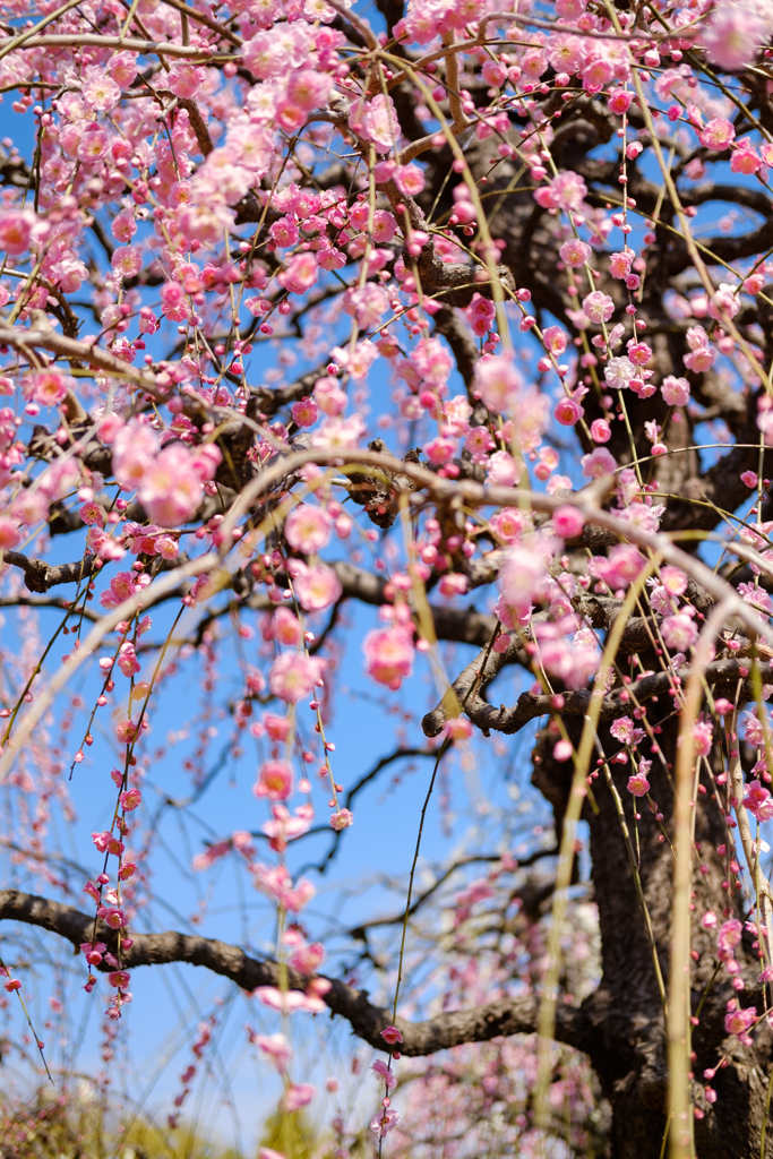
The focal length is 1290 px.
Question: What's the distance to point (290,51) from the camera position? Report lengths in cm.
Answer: 51.4 centimetres.

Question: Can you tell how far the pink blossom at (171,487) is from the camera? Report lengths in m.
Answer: 0.404 metres.

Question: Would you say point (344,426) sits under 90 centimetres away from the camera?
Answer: Yes.

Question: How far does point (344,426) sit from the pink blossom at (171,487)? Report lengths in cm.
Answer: 6.6 centimetres.

